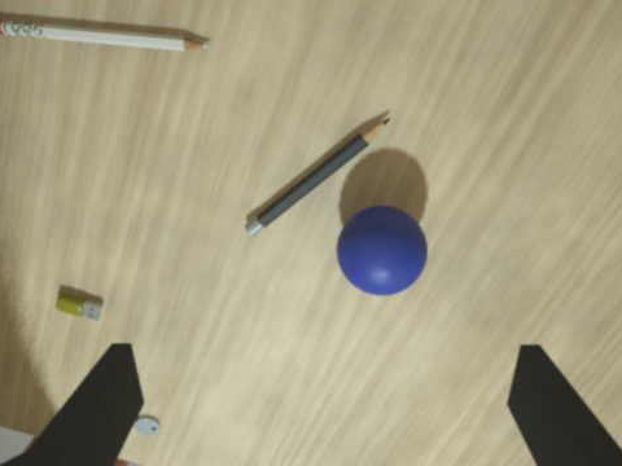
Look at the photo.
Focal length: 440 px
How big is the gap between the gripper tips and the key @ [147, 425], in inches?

13 inches

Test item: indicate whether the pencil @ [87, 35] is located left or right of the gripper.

left

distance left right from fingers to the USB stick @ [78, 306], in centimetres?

left by 18 centimetres

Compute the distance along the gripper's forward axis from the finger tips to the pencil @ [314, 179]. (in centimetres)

18 centimetres

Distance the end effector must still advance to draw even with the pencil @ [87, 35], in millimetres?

181 millimetres

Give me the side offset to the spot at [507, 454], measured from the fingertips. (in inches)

right by 6 inches

